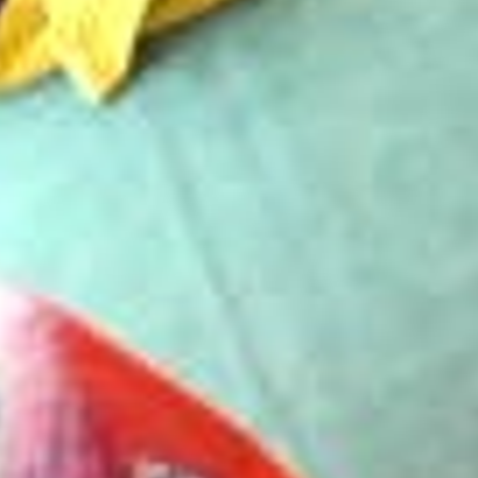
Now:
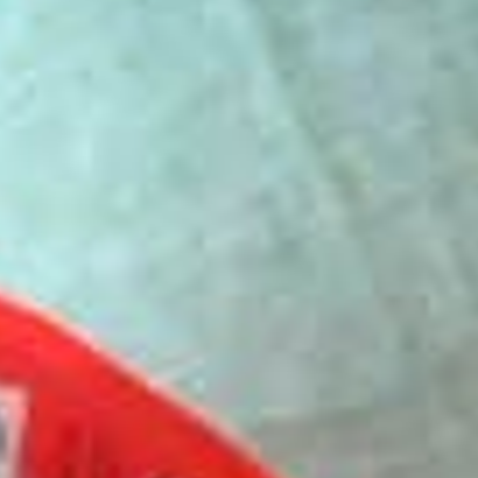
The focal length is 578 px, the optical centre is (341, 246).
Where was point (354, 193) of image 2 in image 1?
[225, 291]
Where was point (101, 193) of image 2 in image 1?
[85, 304]
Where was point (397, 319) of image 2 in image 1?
[253, 372]
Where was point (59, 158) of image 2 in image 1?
[62, 283]
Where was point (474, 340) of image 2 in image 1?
[301, 382]
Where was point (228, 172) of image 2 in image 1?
[157, 285]
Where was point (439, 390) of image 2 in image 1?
[283, 422]
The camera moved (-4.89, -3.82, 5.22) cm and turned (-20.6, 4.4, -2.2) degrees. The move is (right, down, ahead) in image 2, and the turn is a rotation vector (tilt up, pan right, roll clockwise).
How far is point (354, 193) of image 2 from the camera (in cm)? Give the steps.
Match in image 1: (225, 291)
Lens distortion: small
Without the rotation = (225, 291) rotated by (20.6, -4.4, 2.2) degrees = (174, 72)
Shift in x = 174 − 354 = -180 px
Pixels from centre = 174 − 341 = -167 px
Depth = (focal length × move right − pixels from centre × move ahead) ÷ shift = (578 × (-4.89) − (-167) × 5.22) ÷ (-180) = (-2826.42 − (-871.74)) ÷ (-180) = -1954.68 ÷ (-180) = 10.9 cm
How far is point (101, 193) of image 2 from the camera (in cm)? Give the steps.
Match in image 1: (85, 304)
Lens distortion: too large to triangulate
Depth ≈ 12.7 cm
